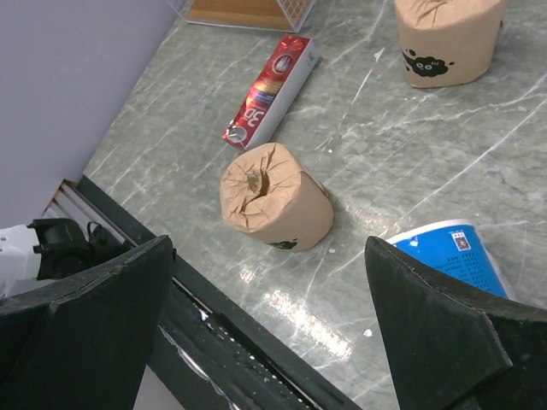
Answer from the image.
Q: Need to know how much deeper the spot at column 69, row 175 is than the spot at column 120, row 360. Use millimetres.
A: 653
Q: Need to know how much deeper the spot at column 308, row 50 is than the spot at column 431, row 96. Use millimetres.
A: 70
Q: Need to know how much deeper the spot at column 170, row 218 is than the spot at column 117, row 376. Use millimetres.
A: 480
